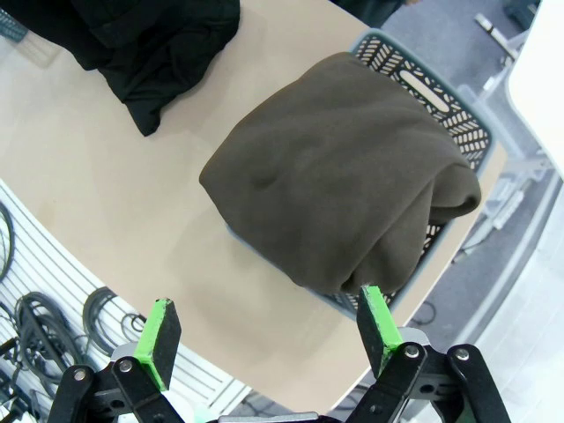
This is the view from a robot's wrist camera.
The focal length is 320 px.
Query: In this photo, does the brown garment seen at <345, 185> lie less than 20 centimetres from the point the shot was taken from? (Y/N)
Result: N
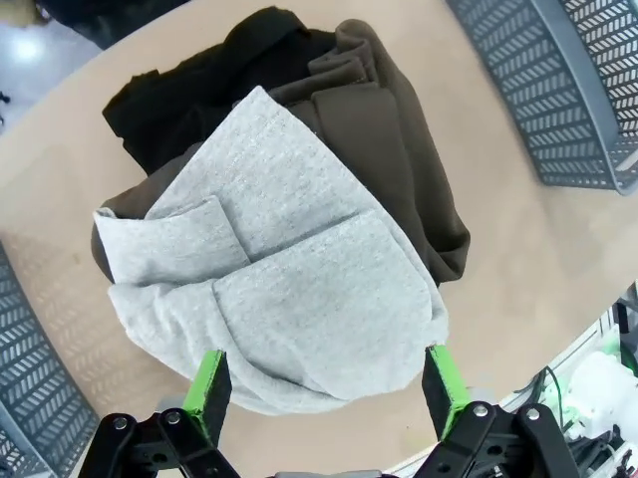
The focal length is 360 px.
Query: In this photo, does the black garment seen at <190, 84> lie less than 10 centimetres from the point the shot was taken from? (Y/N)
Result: N
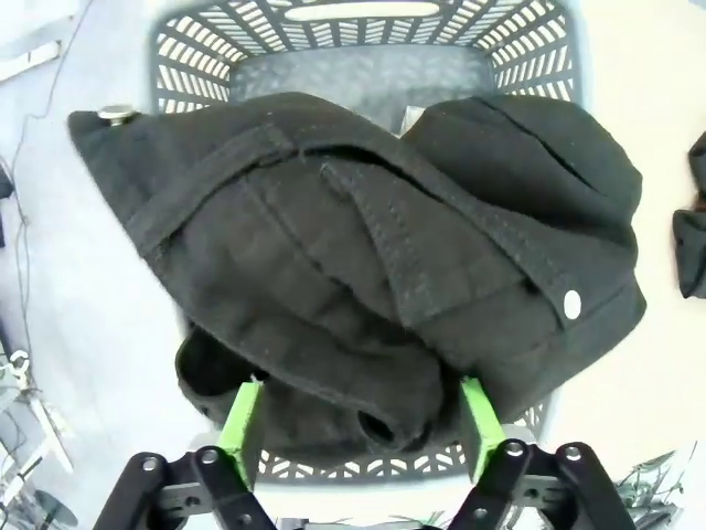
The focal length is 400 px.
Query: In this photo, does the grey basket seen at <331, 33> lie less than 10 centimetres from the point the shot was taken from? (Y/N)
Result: N
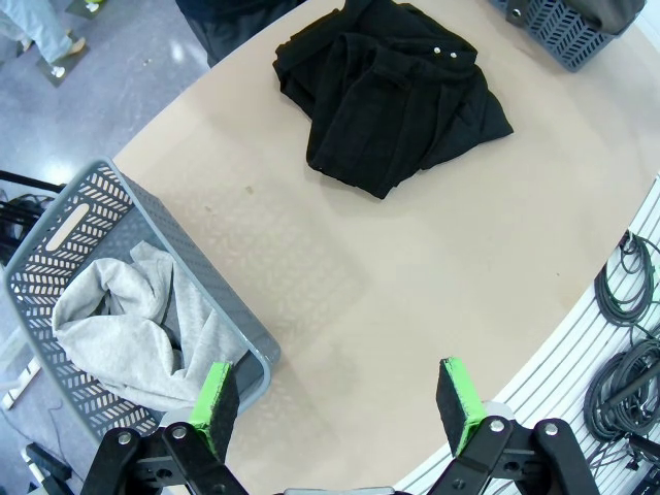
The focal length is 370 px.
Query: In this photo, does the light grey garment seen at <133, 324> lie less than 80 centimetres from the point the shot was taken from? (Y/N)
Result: Y
